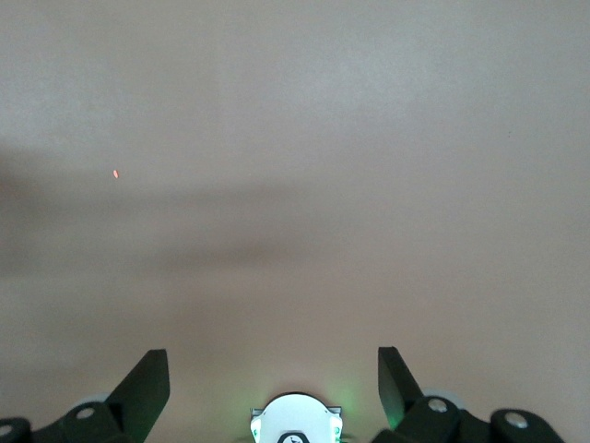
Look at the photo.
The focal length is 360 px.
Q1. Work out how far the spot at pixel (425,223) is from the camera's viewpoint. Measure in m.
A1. Roughly 0.625 m.

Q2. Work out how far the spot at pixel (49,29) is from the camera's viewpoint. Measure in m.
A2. Roughly 0.561 m.

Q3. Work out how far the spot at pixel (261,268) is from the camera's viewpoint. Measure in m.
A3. Roughly 0.657 m.

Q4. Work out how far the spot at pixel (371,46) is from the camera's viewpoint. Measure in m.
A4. Roughly 0.553 m.

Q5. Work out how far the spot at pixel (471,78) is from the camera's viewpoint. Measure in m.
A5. Roughly 0.561 m.

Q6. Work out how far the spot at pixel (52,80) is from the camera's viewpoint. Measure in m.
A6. Roughly 0.581 m.

